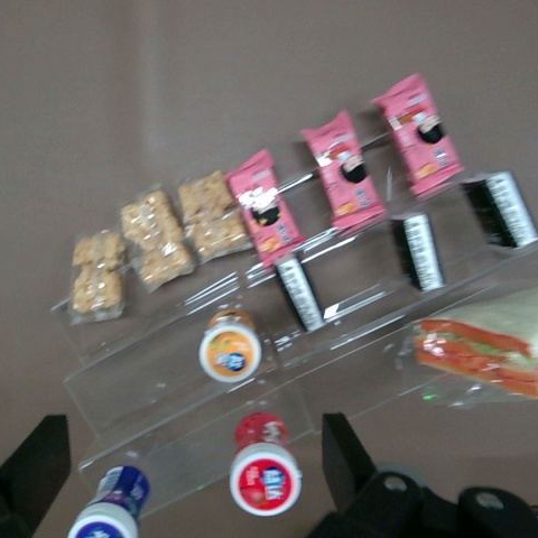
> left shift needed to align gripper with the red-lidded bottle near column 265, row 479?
No
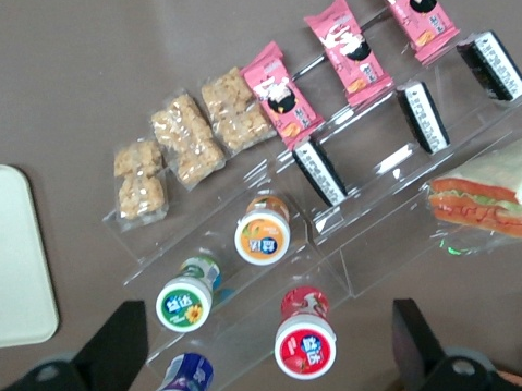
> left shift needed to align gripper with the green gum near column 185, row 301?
Yes
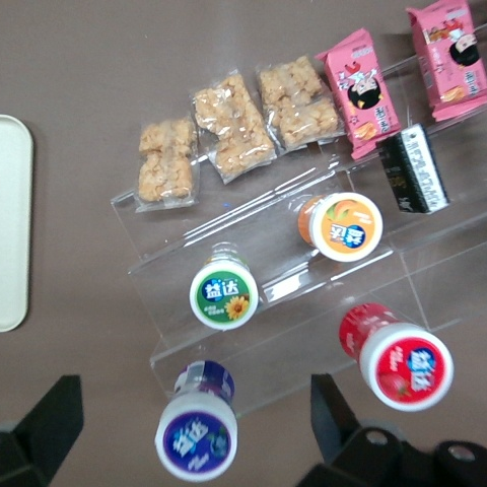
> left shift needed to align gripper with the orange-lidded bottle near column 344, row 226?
No
